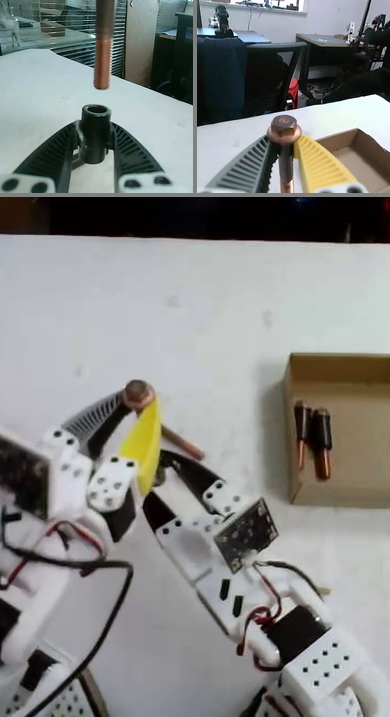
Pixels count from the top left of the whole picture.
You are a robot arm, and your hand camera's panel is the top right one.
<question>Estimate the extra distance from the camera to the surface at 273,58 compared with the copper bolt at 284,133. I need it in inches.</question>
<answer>24.3 inches.</answer>
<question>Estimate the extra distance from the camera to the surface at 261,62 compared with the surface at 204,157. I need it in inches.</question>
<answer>9.9 inches.</answer>
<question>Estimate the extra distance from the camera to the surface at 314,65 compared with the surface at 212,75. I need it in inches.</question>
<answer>80.8 inches.</answer>
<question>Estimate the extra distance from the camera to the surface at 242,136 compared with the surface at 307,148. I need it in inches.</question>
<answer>16.7 inches.</answer>
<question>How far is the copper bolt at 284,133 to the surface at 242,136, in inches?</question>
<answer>17.7 inches.</answer>
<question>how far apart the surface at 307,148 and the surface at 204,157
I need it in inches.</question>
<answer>17.1 inches.</answer>
